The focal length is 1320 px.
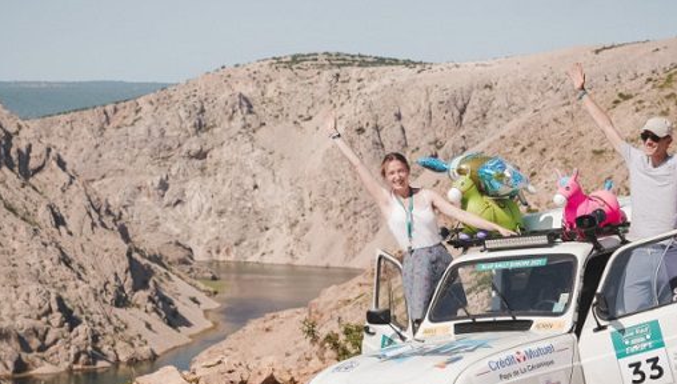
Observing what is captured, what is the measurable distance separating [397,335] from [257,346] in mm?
40555

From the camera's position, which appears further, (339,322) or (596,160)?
(596,160)

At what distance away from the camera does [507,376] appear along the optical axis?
32.3ft

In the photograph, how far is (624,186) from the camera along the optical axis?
2448 inches

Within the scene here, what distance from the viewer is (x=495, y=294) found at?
435 inches

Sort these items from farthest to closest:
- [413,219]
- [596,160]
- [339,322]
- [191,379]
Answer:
[596,160] > [339,322] > [191,379] > [413,219]

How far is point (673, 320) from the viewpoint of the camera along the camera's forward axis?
10806 millimetres

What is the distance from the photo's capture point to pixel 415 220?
11.8 meters

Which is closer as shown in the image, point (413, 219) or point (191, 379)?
point (413, 219)

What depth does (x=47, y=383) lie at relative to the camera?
75732 millimetres

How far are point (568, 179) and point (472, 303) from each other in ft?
5.45

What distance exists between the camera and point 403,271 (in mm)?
11855

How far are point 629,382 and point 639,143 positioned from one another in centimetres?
6135

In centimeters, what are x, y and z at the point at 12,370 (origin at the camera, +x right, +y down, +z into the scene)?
(-1940, 1059, 7860)

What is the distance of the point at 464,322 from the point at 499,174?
2.03m

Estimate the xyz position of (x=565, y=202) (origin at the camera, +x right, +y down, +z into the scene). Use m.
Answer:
(2.08, 0.09, 12.04)

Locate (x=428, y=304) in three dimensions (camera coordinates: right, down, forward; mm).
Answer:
(783, 980, 11484)

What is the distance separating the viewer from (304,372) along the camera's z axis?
1910 centimetres

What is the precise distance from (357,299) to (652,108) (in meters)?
30.0

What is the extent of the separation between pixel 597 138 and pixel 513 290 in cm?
6498

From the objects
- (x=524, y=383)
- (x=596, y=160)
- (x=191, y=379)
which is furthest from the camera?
(x=596, y=160)

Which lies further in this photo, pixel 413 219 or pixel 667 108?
pixel 667 108

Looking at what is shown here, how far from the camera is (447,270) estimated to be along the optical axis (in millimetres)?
11230
